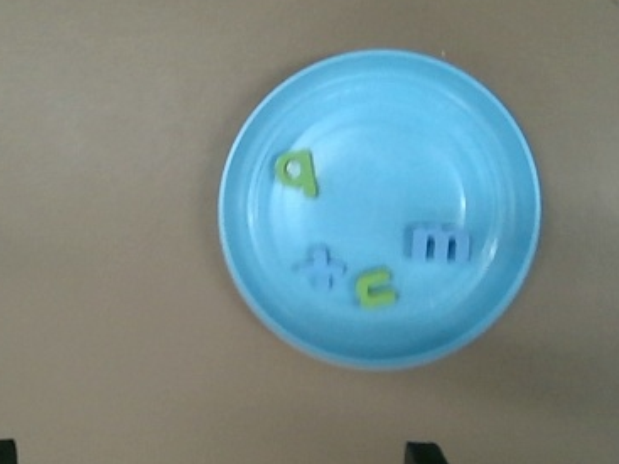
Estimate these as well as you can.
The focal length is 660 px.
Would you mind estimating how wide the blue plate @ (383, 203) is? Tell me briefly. Close to 7.8 inches.
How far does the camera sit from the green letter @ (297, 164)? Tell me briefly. Around 17.0 inches.
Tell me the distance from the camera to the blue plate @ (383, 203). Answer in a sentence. It's 17.0 inches away.
